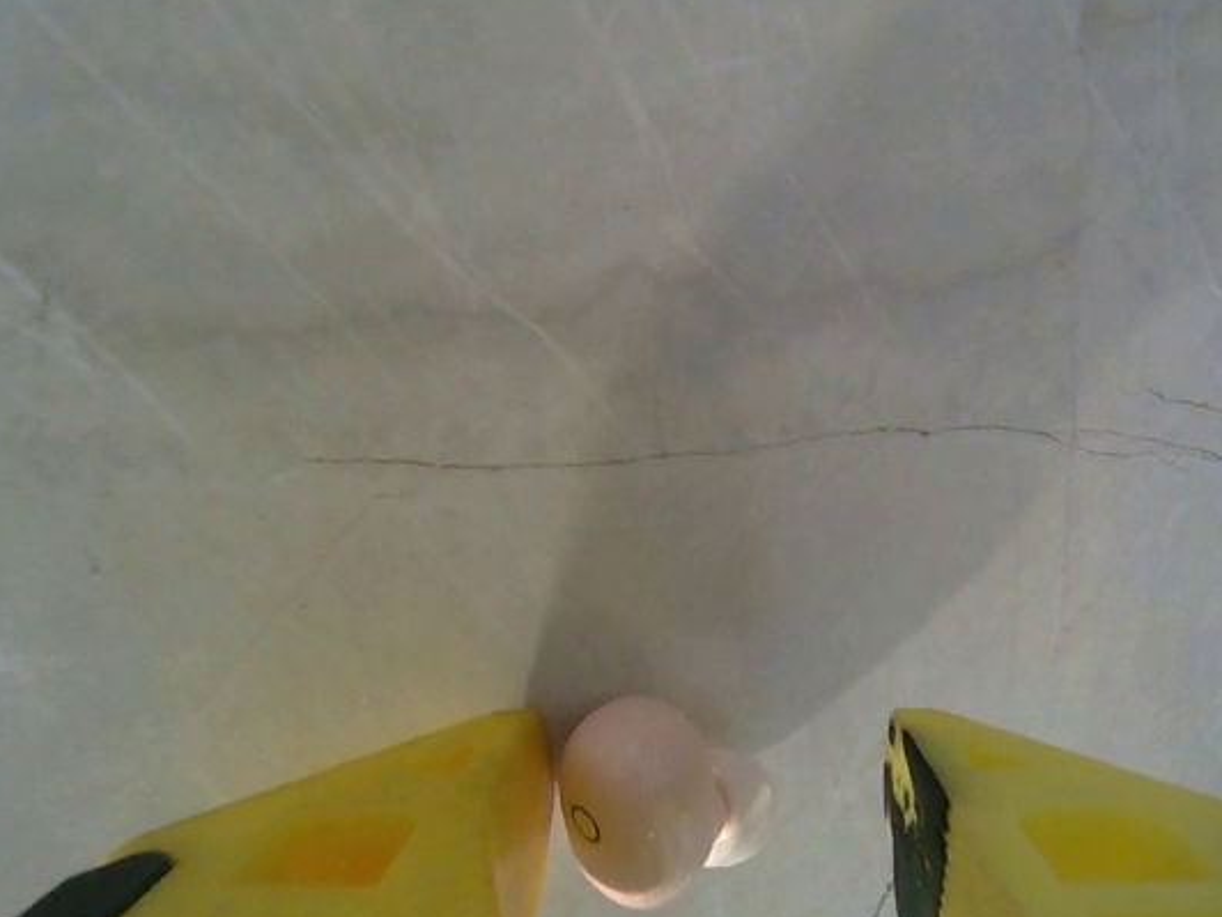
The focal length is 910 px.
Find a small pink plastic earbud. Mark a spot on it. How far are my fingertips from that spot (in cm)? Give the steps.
Where the fingertips would meet: at (715, 757), depth ≈ 9.3 cm
Small pink plastic earbud: at (662, 805), depth ≈ 8.5 cm
Forward = object depth - fingertip depth = 8.5 - 9.3 = -0.8 cm
Right of the fingertips ≈ -0.5 cm
Down from the fingertips ≈ 0.2 cm
Straight-line distance = √(forward² + right² + down²) = √((-0.8)² + (-0.5)² + 0.2²) = 1.0 cm
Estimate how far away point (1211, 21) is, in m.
0.09
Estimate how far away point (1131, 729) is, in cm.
13.9
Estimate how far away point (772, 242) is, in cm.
8.3
